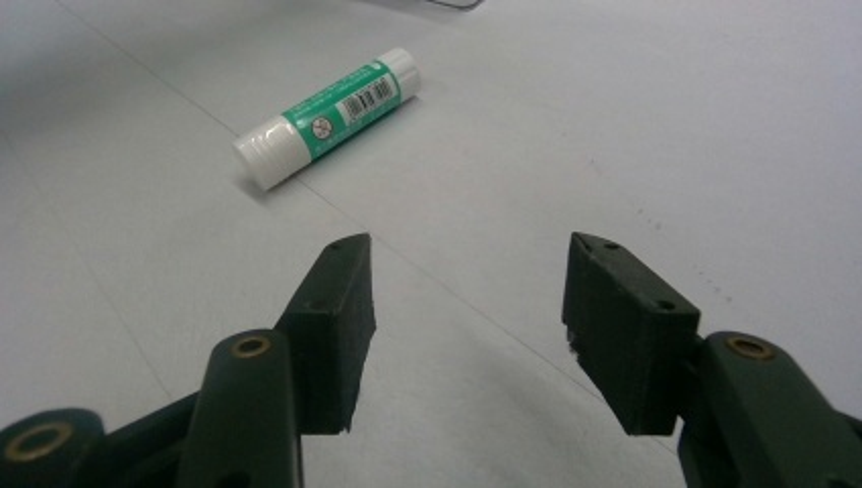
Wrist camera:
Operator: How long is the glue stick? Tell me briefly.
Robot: I'd say 9.6 centimetres.
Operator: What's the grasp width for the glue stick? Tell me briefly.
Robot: Looks like 2.3 centimetres.
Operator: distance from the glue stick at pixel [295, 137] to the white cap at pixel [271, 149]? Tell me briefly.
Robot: About 1.2 centimetres apart.
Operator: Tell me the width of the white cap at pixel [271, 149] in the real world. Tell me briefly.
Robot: Around 2.6 centimetres, I'd say.
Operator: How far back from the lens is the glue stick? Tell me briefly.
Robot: Roughly 19.5 centimetres.
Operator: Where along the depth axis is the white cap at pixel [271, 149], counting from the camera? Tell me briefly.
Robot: Roughly 19.2 centimetres.
